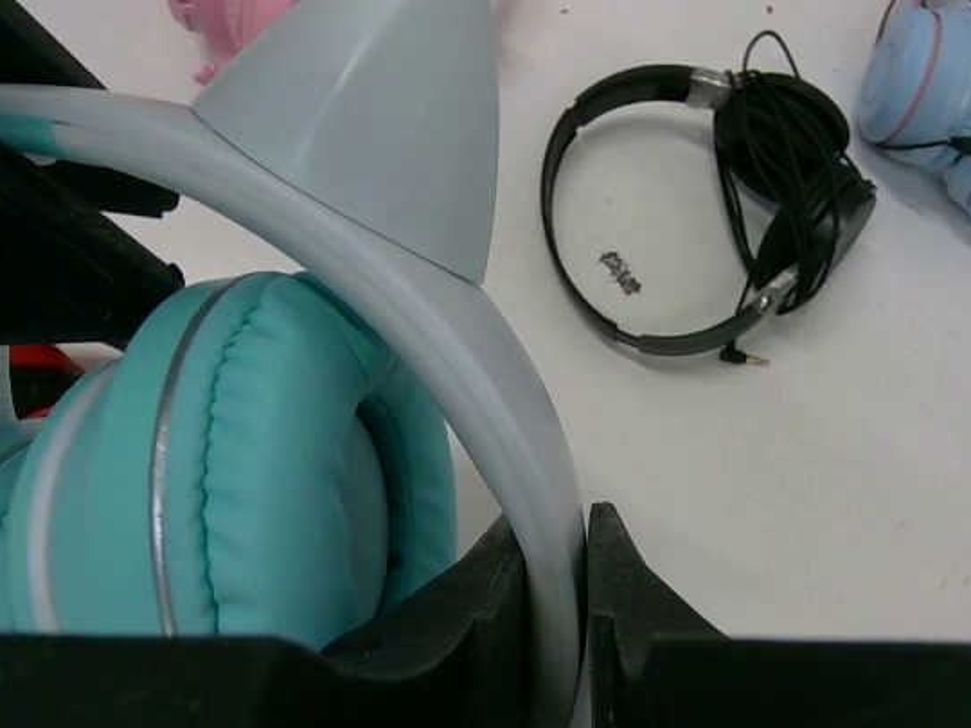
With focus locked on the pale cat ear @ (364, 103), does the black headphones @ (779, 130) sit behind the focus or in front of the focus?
behind the focus
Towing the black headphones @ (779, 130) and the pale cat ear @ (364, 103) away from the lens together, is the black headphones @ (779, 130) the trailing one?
no
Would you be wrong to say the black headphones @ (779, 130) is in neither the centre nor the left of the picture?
no
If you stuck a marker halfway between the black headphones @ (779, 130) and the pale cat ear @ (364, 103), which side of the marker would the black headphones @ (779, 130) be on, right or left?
right
